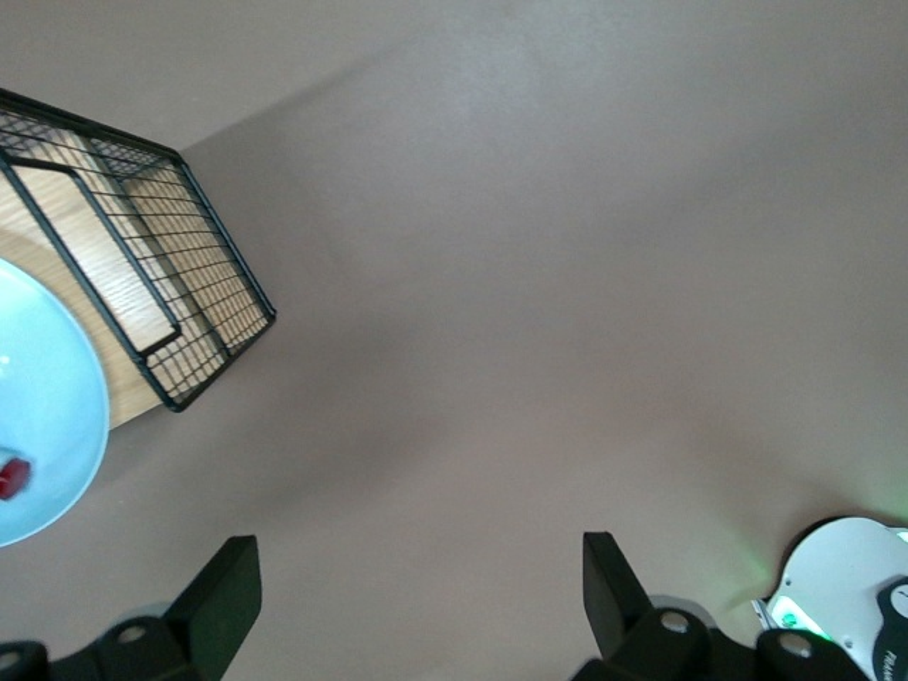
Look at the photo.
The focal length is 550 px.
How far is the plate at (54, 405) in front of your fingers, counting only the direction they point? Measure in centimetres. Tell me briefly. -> The plate is 15.8 cm ahead.
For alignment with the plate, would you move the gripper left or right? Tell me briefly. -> The plate? left.
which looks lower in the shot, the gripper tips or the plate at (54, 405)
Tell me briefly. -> The gripper tips are lower in the shot.
